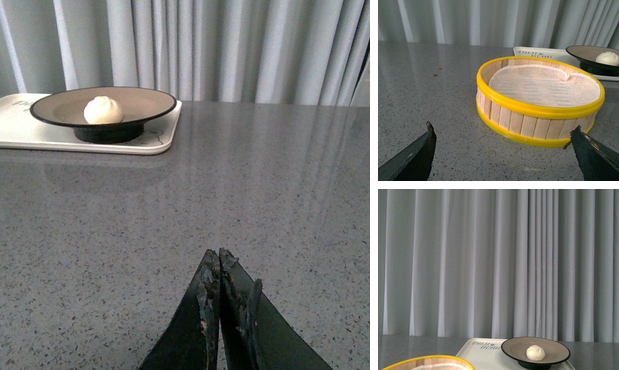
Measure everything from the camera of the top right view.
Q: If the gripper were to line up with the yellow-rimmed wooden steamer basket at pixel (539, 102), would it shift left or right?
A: right
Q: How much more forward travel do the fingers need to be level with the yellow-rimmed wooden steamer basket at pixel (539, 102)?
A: 17.1 cm
